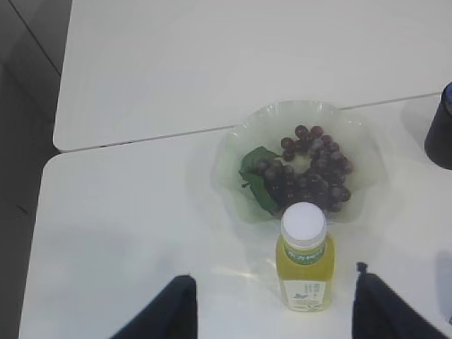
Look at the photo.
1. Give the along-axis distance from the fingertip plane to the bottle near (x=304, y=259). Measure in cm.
26.4 cm or so.
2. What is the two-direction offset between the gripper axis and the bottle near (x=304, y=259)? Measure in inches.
Move 1.2 in to the right and 5.5 in down.
